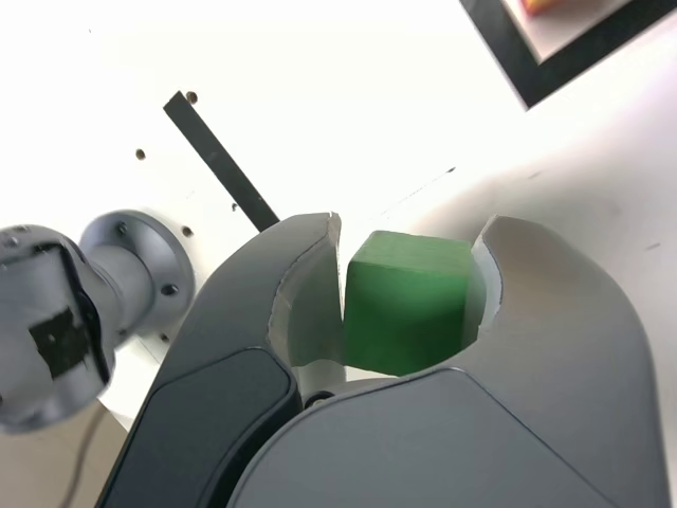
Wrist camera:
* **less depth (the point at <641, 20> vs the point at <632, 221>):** the point at <641, 20>
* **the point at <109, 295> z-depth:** 28.3 cm
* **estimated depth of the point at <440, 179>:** 26.1 cm
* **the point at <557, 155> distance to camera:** 23.9 cm
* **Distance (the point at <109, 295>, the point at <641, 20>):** 35.3 cm
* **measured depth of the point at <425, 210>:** 27.0 cm
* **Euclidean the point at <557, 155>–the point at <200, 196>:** 24.2 cm
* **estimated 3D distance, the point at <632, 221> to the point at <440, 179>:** 11.4 cm
